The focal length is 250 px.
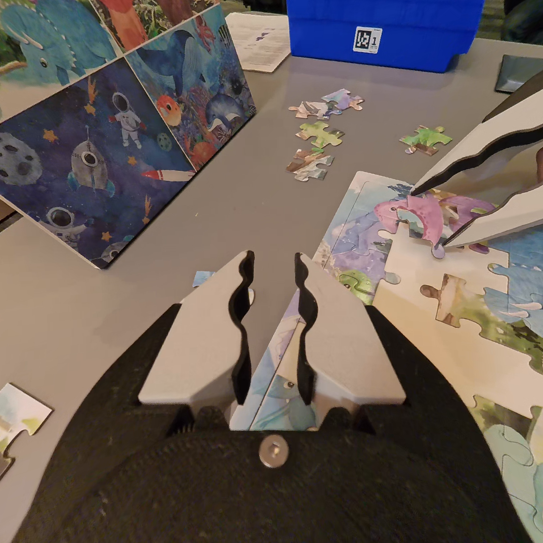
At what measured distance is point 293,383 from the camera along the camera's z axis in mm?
169

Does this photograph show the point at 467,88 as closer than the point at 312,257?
No

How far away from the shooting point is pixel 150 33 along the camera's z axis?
0.241m

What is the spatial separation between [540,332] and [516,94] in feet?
0.567

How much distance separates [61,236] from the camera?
8.01 inches

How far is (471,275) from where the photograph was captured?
0.205m

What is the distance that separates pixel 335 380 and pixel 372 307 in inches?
1.46

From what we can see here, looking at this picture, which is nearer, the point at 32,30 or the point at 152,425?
the point at 152,425

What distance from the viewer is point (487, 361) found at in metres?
0.167

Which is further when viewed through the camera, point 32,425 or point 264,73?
point 264,73

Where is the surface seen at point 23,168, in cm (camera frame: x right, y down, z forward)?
(-17.2, -7.0, 18.2)

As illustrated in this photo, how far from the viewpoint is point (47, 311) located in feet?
0.703

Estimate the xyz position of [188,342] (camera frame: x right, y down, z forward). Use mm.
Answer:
(-26, 23, 79)

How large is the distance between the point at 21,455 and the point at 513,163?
0.506 m

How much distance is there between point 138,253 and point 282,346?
0.540 feet

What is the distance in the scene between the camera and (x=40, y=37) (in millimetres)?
182

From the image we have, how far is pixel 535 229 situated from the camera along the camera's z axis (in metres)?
0.226
